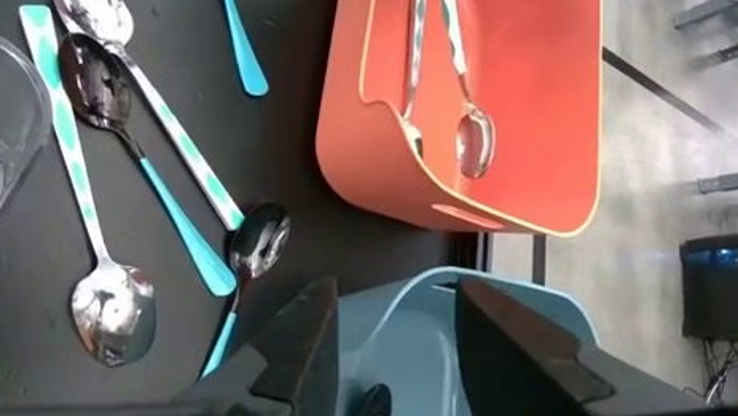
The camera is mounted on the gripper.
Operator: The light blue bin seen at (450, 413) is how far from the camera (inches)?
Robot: 16.1
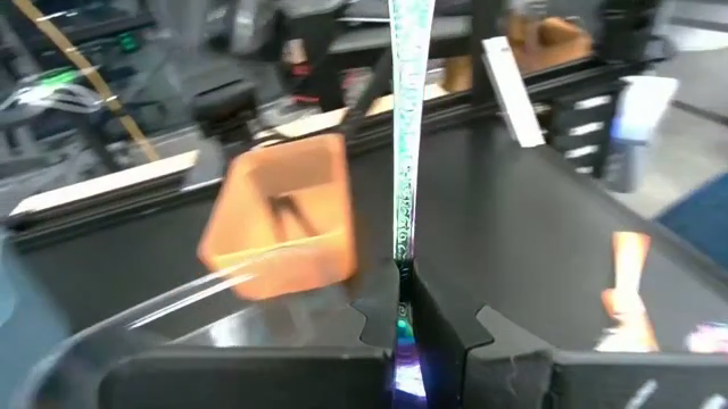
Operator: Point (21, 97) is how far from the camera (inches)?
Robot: 63.0
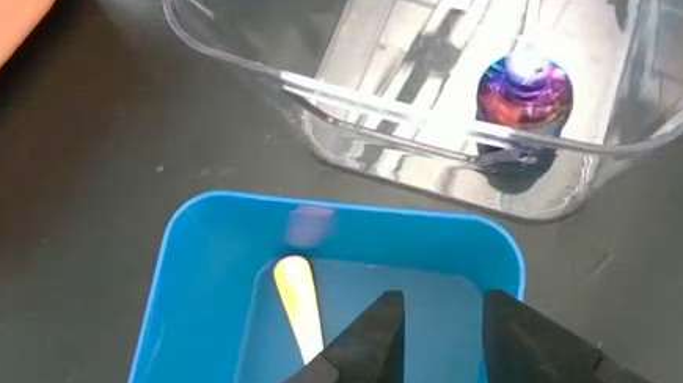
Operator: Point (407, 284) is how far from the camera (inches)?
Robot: 9.3
